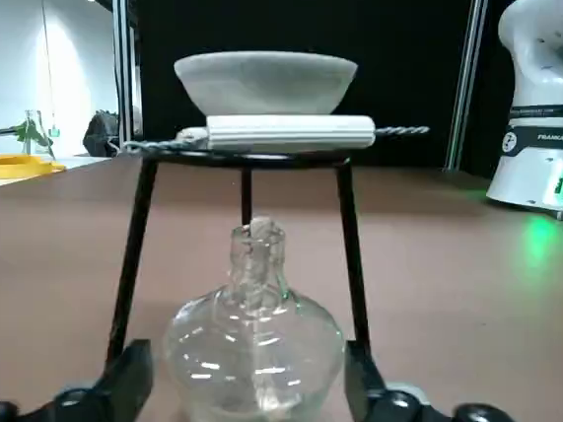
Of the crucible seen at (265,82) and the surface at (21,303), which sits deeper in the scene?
surface at (21,303)
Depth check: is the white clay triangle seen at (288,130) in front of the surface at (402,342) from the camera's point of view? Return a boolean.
true
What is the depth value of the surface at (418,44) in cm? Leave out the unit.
124.7
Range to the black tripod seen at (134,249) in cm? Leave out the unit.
13.7
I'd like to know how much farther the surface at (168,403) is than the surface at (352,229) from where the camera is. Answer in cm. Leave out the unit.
3.9
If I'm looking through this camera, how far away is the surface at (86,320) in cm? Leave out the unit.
25.3
